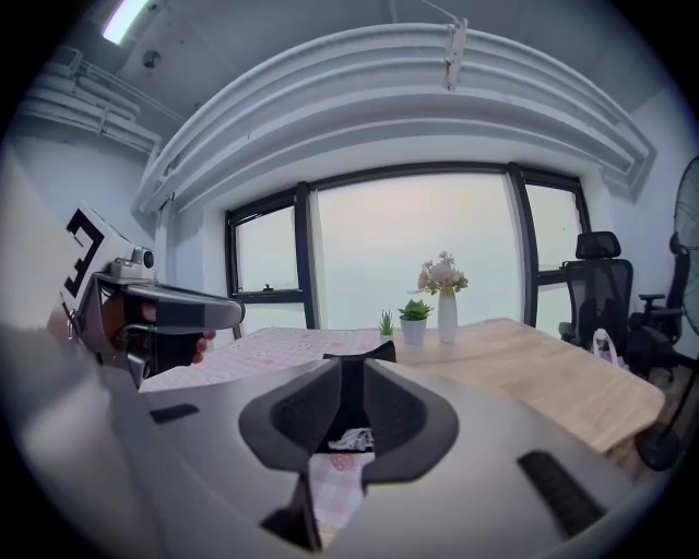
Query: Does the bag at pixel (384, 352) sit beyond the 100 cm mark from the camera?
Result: Nope
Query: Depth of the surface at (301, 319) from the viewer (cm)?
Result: 129.2
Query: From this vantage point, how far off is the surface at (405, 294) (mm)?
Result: 1149
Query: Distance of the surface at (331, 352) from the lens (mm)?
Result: 586
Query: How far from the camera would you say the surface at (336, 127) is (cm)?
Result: 84.2
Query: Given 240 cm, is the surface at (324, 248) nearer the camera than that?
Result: Yep
